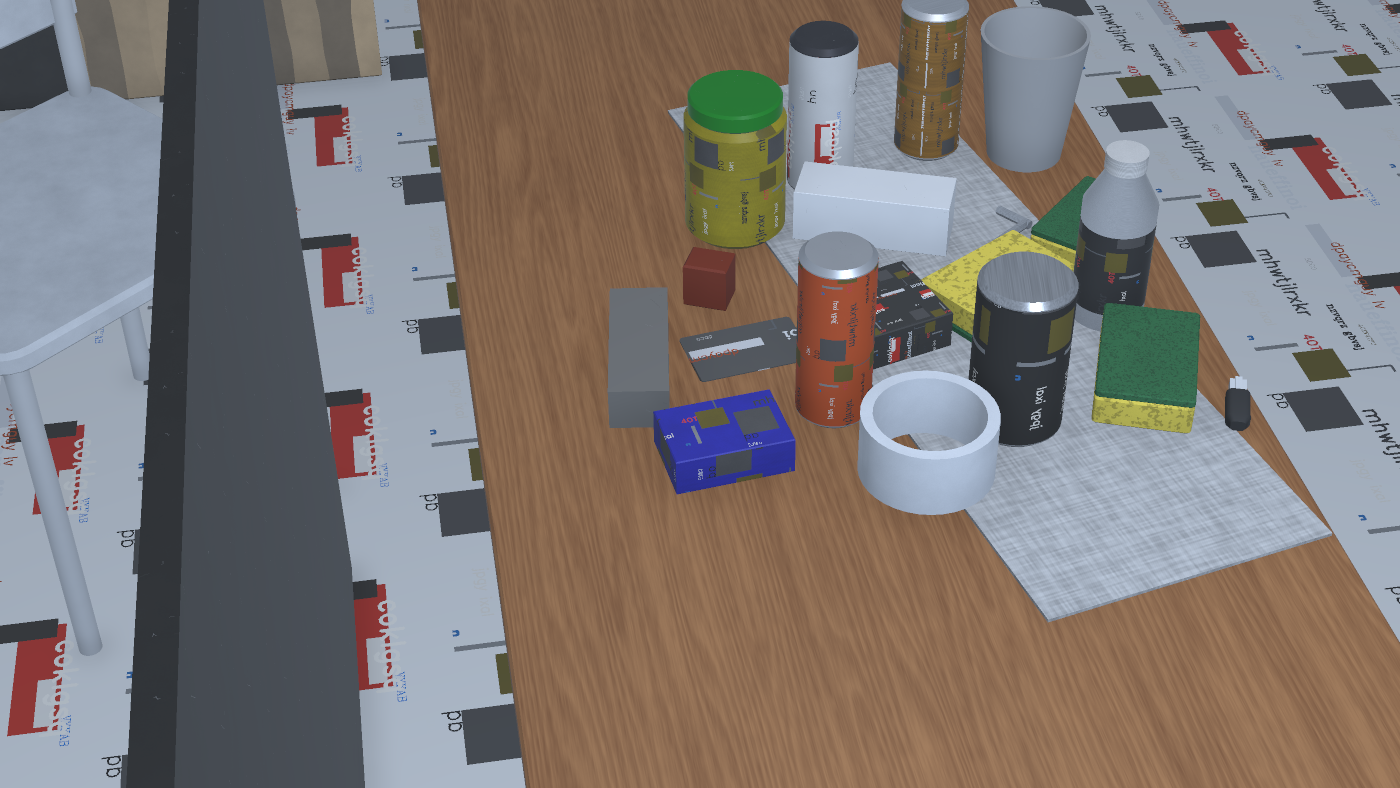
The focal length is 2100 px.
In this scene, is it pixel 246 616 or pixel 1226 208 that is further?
pixel 1226 208

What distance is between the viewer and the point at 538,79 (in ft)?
6.010

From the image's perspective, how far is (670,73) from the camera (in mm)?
1838

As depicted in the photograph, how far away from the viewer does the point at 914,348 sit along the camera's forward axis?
1.509 metres

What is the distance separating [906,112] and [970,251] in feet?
0.481

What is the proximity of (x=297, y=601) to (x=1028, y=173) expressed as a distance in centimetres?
68.3

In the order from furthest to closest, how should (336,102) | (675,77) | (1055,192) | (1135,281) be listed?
(336,102) → (675,77) → (1055,192) → (1135,281)

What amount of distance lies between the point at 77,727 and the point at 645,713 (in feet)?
4.594

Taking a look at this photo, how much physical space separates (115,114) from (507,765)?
95.9 centimetres

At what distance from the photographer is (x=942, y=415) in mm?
1436

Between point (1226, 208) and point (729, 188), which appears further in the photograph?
point (1226, 208)

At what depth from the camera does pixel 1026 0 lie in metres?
3.802

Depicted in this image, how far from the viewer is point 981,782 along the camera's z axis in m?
1.208

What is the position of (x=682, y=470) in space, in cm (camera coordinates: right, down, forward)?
(-1.2, 5.1, 139.2)

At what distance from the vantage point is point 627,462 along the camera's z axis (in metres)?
1.431

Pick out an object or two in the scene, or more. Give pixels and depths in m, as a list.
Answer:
- sponge [1147, 368]: 1.454 m

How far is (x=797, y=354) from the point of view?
4.719ft

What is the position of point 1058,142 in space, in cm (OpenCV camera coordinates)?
(29.0, -20.3, 169.9)
